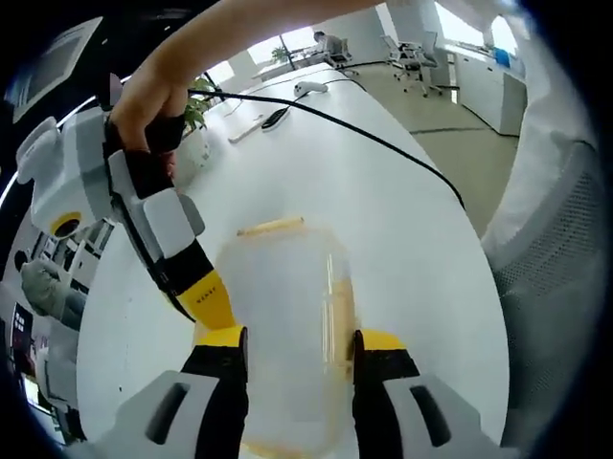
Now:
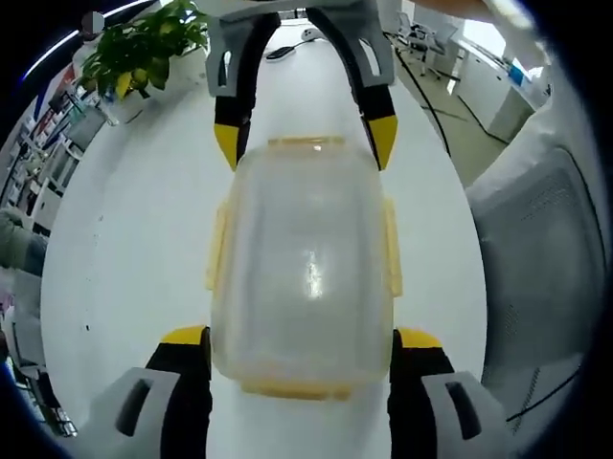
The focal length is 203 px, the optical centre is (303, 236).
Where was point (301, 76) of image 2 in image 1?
[294, 144]
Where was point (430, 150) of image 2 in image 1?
[436, 202]
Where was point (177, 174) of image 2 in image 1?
hidden
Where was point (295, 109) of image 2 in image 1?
[288, 189]
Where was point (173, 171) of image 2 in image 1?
hidden
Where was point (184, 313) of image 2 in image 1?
hidden
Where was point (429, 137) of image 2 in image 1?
[433, 184]
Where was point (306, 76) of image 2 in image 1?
[299, 143]
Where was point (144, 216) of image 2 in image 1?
[165, 307]
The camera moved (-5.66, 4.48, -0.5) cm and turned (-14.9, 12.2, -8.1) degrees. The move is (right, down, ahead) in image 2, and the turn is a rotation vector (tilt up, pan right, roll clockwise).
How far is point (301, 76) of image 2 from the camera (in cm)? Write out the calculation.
Match in image 1: (294, 144)
Lens distortion: too large to triangulate
Estimated depth ~ 32.7 cm
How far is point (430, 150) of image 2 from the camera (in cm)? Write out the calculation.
Match in image 1: (436, 202)
Lens distortion: too large to triangulate
Estimated depth ~ 23.0 cm
